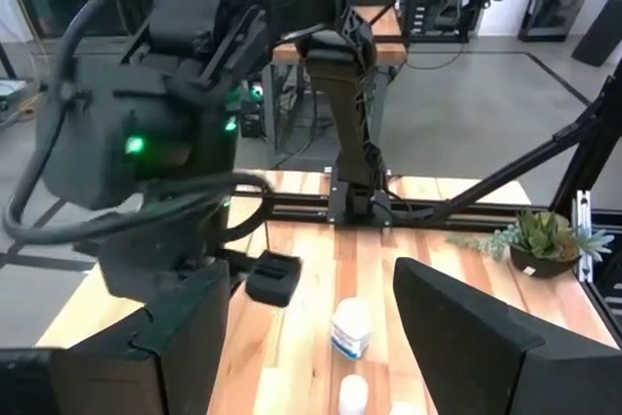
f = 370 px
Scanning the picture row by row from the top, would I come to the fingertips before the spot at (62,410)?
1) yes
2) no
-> 1
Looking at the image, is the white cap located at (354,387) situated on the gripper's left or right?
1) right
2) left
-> 1
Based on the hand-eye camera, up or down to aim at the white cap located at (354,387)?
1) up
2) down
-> 2
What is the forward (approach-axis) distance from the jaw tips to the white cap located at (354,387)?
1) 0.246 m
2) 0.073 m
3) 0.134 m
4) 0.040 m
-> 1
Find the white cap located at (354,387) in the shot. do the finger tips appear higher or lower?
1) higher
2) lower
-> 1
